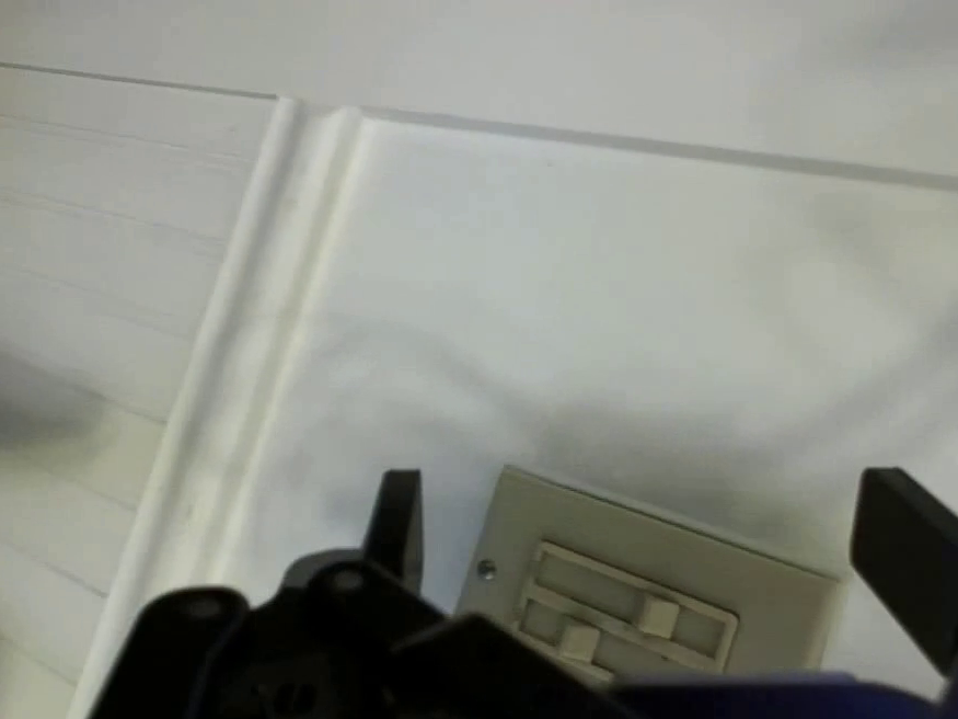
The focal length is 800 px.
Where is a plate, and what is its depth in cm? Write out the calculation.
Pixel: (553, 504)
Endpoints: (475, 548), (818, 661)
Size in the image = sqrt((818 - 475)**2 + (661 - 548)**2) = 361 px
True size ~ 11.2 cm
Depth = focal length * true size / size in the image = 800 * 11.2 / 361 = 24.8 cm
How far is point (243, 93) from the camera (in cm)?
39.7
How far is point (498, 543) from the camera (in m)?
0.28
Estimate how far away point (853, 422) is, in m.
0.27
